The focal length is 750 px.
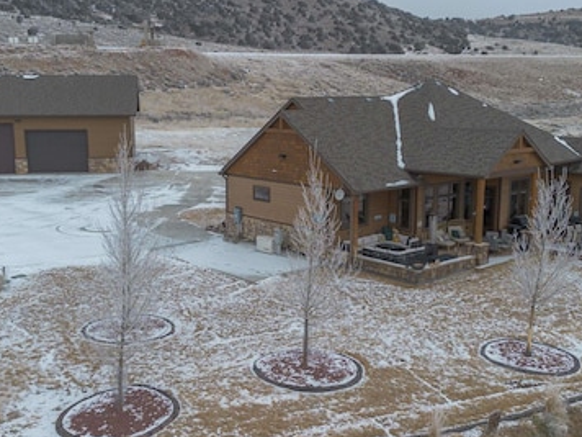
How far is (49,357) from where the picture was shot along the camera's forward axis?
49.3ft

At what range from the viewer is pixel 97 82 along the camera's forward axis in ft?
133

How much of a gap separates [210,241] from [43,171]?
682 inches

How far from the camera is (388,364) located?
1510 cm

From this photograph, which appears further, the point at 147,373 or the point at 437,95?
the point at 437,95

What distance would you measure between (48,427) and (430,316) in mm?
9410

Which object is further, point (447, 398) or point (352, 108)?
point (352, 108)

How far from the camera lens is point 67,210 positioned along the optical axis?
29458mm

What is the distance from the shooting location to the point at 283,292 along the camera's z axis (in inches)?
760

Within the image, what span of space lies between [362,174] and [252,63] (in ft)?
170

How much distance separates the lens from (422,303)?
1896 cm

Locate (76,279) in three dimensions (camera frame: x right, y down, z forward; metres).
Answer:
(-5.84, 1.64, 20.29)

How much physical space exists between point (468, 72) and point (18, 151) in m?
54.9

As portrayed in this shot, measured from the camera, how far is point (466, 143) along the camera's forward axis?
79.5 feet

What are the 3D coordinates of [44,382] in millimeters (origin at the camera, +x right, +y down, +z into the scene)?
(-4593, 3051, 13901)

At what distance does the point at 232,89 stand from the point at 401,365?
51575mm

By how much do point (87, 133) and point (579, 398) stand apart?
3036 centimetres

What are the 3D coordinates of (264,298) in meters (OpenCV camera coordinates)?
(-0.69, 2.03, 19.06)

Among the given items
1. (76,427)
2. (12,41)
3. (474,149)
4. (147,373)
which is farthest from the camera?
(12,41)

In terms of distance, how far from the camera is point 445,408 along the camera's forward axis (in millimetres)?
13264

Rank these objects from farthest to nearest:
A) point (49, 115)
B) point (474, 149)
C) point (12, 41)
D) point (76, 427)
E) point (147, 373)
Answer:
point (12, 41), point (49, 115), point (474, 149), point (147, 373), point (76, 427)

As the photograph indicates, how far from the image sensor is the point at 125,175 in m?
13.1
